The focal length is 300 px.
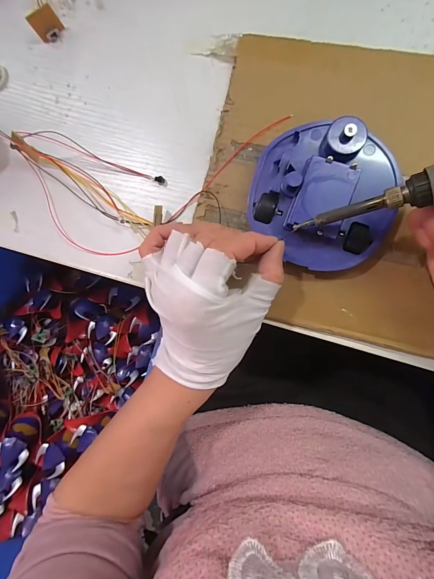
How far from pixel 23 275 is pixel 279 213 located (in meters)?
0.58

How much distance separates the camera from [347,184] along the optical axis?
21.4 centimetres

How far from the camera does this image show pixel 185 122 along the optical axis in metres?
0.26

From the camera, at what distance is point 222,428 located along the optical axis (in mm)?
315

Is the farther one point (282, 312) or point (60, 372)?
point (60, 372)

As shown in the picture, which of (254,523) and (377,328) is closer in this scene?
(254,523)

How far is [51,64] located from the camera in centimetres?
27.8

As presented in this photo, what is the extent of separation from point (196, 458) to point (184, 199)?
10.26 inches

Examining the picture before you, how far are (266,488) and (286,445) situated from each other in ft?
0.14

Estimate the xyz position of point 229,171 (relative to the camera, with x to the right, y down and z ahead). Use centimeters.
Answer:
(1.1, -10.0, 25.0)

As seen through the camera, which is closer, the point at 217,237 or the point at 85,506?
the point at 217,237

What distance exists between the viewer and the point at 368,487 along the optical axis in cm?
26.5

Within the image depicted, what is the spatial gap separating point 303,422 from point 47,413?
1.717ft

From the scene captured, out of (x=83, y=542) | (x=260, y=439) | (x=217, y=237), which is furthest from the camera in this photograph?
(x=260, y=439)

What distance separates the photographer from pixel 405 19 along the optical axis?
23.6cm

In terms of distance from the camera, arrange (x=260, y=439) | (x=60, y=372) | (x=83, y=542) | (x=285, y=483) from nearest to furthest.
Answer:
1. (x=83, y=542)
2. (x=285, y=483)
3. (x=260, y=439)
4. (x=60, y=372)

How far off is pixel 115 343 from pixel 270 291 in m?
0.46

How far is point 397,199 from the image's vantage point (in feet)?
0.57

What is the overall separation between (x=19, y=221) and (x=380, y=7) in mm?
365

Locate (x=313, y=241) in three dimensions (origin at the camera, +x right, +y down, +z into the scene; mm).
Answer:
(74, -37, 228)

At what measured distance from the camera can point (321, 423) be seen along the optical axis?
12.11 inches

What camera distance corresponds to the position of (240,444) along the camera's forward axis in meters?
0.30

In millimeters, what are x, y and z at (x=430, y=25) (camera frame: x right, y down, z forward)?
(171, -211, 234)
